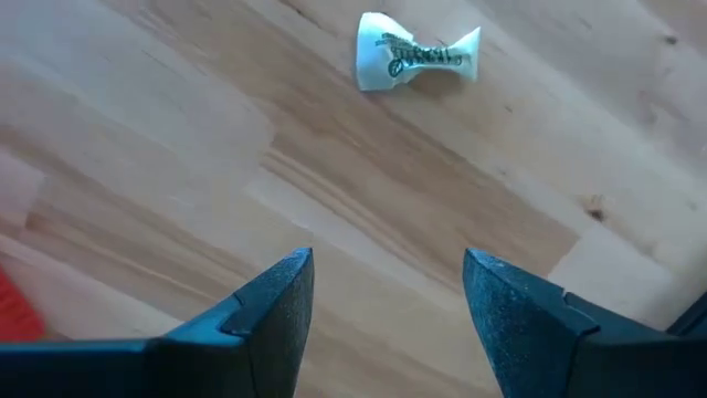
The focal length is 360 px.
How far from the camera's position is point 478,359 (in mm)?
224

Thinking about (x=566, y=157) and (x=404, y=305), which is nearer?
(x=566, y=157)

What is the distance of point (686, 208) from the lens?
19.8cm

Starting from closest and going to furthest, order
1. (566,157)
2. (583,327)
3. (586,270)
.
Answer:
1. (583,327)
2. (566,157)
3. (586,270)

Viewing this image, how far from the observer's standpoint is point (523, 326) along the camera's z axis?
0.075m

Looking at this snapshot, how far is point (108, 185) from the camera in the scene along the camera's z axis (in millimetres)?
183

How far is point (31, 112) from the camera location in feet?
0.563

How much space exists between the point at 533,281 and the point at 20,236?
0.245 metres

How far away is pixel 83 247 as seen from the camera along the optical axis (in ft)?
0.633

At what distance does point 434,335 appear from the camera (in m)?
0.217

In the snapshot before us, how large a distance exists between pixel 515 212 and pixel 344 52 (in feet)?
0.402

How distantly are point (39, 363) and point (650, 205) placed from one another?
252 mm

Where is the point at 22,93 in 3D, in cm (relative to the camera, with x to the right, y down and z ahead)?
(-15.9, -5.1, 16.9)

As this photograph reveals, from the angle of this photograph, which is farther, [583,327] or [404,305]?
[404,305]

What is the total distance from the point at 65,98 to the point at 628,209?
0.295 meters

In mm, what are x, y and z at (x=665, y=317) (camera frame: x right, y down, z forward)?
(189, 72, 219)

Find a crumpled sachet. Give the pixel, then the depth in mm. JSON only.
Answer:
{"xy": [418, 53], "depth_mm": 159}

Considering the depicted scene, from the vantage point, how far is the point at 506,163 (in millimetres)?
187
